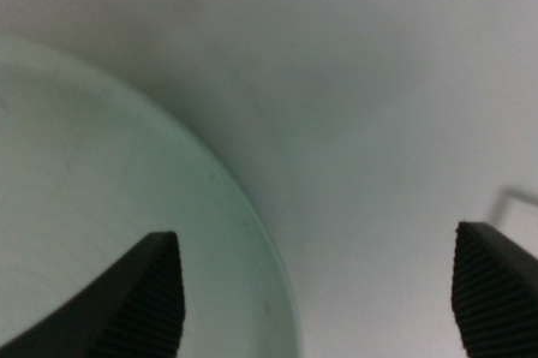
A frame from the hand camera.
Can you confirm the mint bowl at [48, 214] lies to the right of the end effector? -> No
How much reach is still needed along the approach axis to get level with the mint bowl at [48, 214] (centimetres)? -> 6 centimetres along the approach axis.
